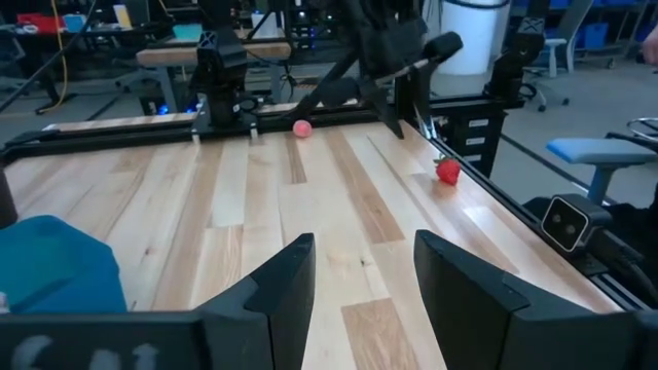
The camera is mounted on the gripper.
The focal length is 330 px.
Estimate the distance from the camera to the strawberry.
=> 48 cm, roughly.
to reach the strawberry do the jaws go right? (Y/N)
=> Y
